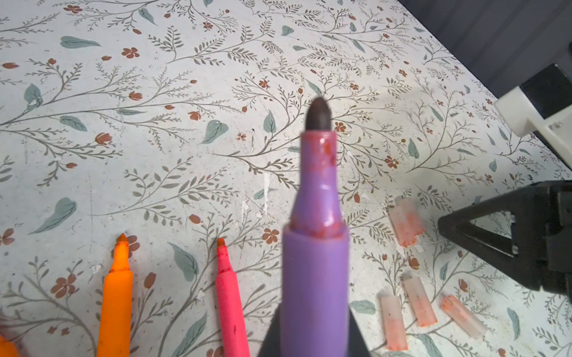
Measured from the camera, the pink-red pen @ (233, 322) is 19 centimeters away.
The estimated depth of the orange pen @ (115, 318) from the camera is 18 centimeters.
When the purple pen @ (315, 254) and the spot at pixel (222, 345) are compared by distance to the camera, the closer is the purple pen @ (315, 254).
The spot at pixel (142, 42) lies at roughly 31 centimeters from the camera.
Between the spot at pixel (86, 173) and the spot at pixel (42, 324), the greater distance from the camera belongs to the spot at pixel (86, 173).
The depth of the spot at pixel (163, 303) is 20 centimeters.
Along the camera's viewing axis, the spot at pixel (130, 14) is 33 centimeters out.
